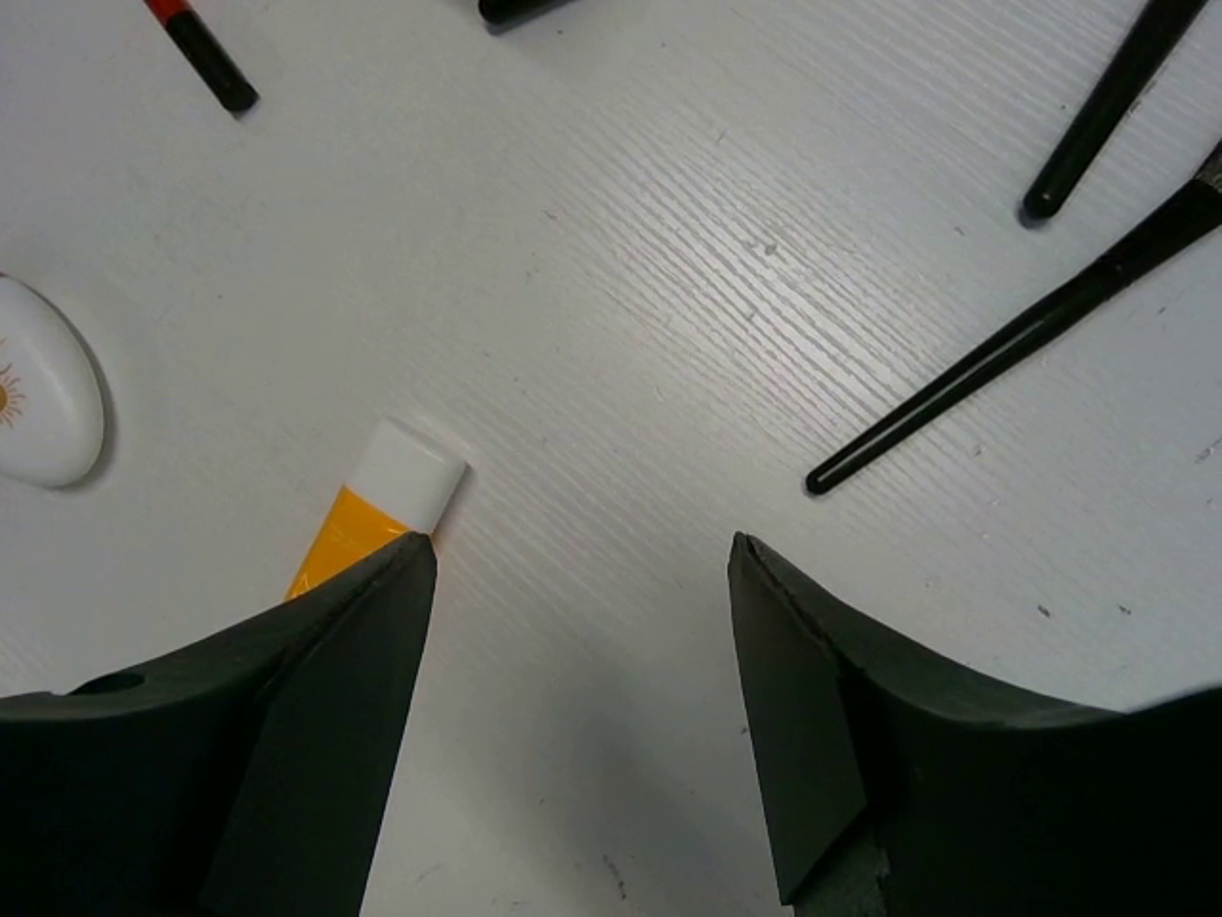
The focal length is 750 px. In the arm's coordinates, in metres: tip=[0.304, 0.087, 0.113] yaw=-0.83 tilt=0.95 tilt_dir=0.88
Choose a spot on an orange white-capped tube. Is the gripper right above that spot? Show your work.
Orange white-capped tube: at (405, 478)
Where the gripper would land: (649, 536)
Gap right in the picture ≈ -0.079 m
Gap up in the picture ≈ 0.018 m
Picture right, in the arm's axes = (cos(yaw), sin(yaw)) = (cos(-0.83), sin(-0.83)) = (0.675, -0.738)
Picture up, in the arm's axes = (-sin(yaw), cos(yaw)) = (0.738, 0.675)
Move = gap right × picture right + gap up × picture up = -0.079 × (0.675, -0.738) + 0.018 × (0.738, 0.675) = (-0.040, 0.070) m
Goal = tip + move = (0.304, 0.087) + (-0.040, 0.070) = (0.264, 0.157) m
Distance to move = √((-0.040)² + 0.070²) = 0.081 m
Lined up (within 0.02 m)? 0.081 ≥ 0.02, so no
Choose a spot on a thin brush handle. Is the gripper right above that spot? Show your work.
Thin brush handle: at (1190, 214)
Where the gripper would land: (649, 536)
Gap right in the picture ≈ 0.156 m
Gap up in the picture ≈ 0.094 m
Picture right, in the arm's axes = (cos(yaw), sin(yaw)) = (cos(-0.83), sin(-0.83)) = (0.675, -0.738)
Picture up, in the arm's axes = (-sin(yaw), cos(yaw)) = (0.738, 0.675)
Move = gap right × picture right + gap up × picture up = 0.156 × (0.675, -0.738) + 0.094 × (0.738, 0.675) = (0.175, -0.052) m
Goal = tip + move = (0.304, 0.087) + (0.175, -0.052) = (0.479, 0.035) m
Distance to move = √(0.175² + (-0.052)²) = 0.183 m
Lined up (within 0.02 m)? 0.183 ≥ 0.02, so no
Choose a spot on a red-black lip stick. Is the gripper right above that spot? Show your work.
Red-black lip stick: at (201, 48)
Where the gripper would land: (649, 536)
Gap right in the picture ≈ -0.167 m
Gap up in the picture ≈ 0.179 m
Picture right, in the arm's axes = (cos(yaw), sin(yaw)) = (cos(-0.83), sin(-0.83)) = (0.675, -0.738)
Picture up, in the arm's axes = (-sin(yaw), cos(yaw)) = (0.738, 0.675)
Move = gap right × picture right + gap up × picture up = -0.167 × (0.675, -0.738) + 0.179 × (0.738, 0.675) = (0.019, 0.244) m
Goal = tip + move = (0.304, 0.087) + (0.019, 0.244) = (0.323, 0.331) m
Distance to move = √(0.019² + 0.244²) = 0.245 m
Lined up (within 0.02 m)? 0.245 ≥ 0.02, so no
